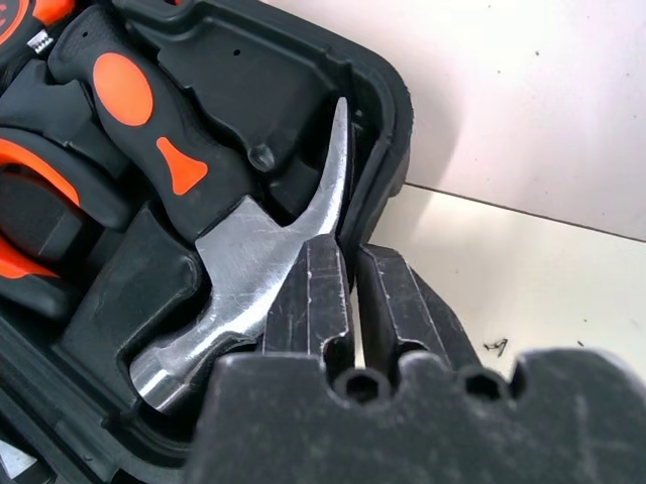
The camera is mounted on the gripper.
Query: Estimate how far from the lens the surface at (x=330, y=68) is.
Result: about 115 millimeters
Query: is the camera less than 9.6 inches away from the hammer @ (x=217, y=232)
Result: yes
